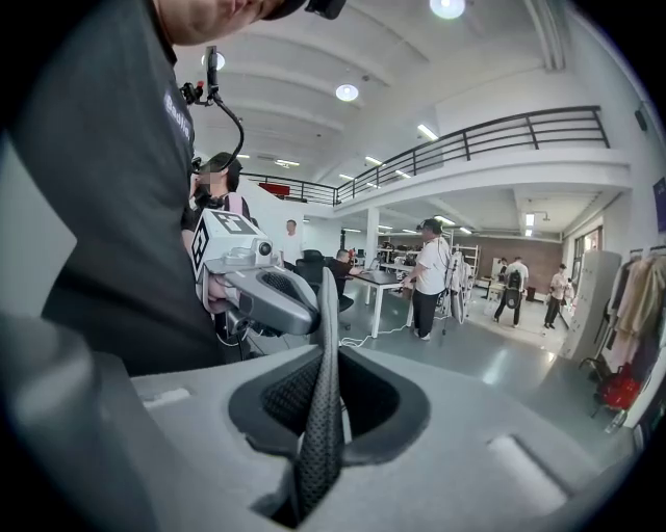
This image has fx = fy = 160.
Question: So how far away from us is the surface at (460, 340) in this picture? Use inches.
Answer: About 69.1 in

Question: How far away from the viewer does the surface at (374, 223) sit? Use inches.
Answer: About 168.7 in

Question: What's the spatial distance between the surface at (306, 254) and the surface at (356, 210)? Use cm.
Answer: About 343.6 cm

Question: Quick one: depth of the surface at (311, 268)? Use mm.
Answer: About 1999 mm

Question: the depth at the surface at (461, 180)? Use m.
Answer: About 2.087 m

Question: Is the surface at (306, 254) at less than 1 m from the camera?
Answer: No

